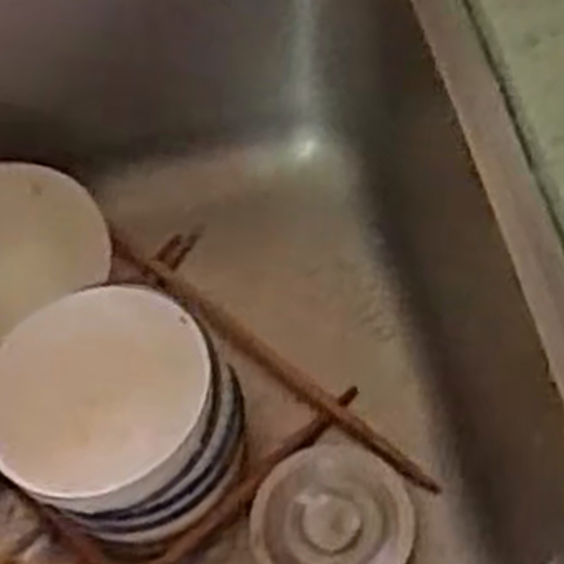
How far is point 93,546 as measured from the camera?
648 mm

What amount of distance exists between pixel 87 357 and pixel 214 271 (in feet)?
0.466

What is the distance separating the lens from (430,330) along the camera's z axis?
0.697 m

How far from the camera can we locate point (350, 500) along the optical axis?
0.647 m

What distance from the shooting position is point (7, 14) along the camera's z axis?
0.681m

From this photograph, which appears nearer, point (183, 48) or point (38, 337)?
point (38, 337)

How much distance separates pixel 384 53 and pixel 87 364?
252 mm

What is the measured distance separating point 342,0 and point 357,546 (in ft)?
0.964

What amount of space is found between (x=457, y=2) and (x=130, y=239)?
0.852ft

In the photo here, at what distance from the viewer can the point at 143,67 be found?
72.2cm

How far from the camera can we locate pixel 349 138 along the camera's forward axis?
77.4cm

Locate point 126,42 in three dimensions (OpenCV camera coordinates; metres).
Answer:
(-0.092, -0.142, 0.705)

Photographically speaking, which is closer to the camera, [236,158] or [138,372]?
[138,372]

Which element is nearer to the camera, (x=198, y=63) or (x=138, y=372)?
(x=138, y=372)

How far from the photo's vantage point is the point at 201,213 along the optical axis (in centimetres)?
74.5

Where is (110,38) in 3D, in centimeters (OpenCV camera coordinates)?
(-10.2, -14.4, 70.3)

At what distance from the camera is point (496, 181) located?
0.562m

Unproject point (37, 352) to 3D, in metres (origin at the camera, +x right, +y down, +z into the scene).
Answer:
(-0.124, 0.035, 0.621)

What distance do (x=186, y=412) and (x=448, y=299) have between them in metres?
0.174

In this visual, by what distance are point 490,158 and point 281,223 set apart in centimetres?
20.0

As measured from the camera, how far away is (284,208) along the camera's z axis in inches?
29.05
